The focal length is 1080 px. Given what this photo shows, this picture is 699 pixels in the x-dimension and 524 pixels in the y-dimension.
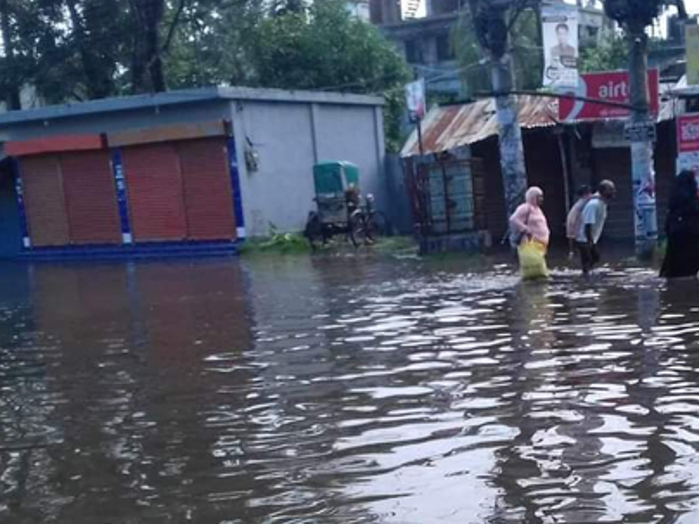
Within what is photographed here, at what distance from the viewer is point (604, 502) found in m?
5.28

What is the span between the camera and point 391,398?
816 centimetres

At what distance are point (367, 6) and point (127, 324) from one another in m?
42.5

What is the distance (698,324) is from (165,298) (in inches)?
377

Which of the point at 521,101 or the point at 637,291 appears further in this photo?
the point at 521,101

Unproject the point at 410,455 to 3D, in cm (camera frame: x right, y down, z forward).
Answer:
(37, 116, 647)

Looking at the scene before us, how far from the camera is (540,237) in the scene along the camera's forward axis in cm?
1510

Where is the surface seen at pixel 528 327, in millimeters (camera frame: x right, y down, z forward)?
(1865, 686, 11114)

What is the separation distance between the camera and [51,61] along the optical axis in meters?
34.4

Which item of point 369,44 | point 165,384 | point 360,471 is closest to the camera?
point 360,471

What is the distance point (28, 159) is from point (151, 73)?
15.0 ft

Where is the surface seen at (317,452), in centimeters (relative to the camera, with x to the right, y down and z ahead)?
(-20, 119, 675)

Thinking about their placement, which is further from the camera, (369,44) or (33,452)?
(369,44)

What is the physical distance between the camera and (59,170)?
31.7 meters

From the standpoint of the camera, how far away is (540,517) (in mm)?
5131

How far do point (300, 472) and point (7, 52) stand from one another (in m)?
31.7

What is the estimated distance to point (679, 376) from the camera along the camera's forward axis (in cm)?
808

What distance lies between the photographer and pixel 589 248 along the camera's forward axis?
1545 cm

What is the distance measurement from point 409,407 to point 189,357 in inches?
150

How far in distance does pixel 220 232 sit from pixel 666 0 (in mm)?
14279

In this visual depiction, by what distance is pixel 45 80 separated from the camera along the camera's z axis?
34915mm

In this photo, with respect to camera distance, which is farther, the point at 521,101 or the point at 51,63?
the point at 51,63

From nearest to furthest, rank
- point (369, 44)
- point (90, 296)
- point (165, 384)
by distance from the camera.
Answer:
point (165, 384)
point (90, 296)
point (369, 44)
